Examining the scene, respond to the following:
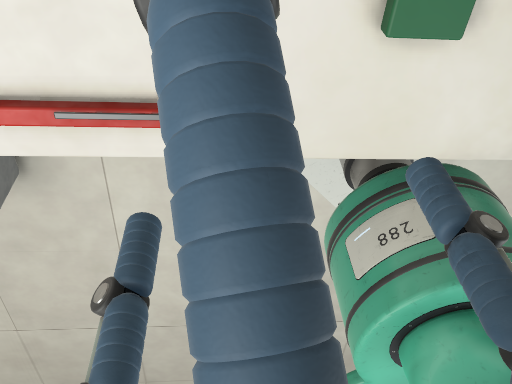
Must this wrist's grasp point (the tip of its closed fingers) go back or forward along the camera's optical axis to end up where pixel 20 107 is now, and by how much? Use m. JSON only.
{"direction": "forward", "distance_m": 0.410}

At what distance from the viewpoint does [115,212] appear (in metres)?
1.838

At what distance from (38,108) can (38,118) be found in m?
0.015

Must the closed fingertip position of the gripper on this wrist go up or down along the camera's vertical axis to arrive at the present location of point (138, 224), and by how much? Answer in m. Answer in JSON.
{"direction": "down", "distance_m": 0.038}

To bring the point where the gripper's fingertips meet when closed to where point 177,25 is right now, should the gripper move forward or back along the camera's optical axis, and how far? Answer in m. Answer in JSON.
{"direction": "back", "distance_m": 0.125}

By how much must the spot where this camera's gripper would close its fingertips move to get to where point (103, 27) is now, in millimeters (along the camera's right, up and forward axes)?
(-190, 177, 373)

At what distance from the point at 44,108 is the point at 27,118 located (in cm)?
2.9

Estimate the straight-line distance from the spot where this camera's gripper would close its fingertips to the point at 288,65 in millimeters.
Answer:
448

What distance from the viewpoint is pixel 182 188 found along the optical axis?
0.047 m

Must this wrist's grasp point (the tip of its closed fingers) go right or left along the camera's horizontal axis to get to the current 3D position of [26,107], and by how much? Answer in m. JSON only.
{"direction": "left", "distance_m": 0.304}

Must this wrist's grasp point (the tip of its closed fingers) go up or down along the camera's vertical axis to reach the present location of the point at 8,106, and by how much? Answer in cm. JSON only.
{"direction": "up", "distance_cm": 8.7}

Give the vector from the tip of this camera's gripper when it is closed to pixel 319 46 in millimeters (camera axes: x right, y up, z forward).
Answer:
(79, 165, 409)

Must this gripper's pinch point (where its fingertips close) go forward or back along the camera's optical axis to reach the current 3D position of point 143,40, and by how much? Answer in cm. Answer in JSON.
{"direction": "forward", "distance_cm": 38.7}

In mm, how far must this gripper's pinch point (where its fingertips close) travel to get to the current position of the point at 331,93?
480

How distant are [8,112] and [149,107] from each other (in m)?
0.181

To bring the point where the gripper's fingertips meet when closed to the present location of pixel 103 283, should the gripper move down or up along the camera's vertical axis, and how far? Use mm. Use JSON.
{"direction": "down", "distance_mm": 60}

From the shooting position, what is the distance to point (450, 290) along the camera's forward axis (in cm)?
60.8

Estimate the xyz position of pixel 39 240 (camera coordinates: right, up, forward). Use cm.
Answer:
(-92.4, -20.7, 191.0)

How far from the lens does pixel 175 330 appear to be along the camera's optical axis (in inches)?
95.40

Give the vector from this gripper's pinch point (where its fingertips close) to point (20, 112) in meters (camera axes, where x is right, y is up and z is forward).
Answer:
(-0.312, 0.080, 0.412)
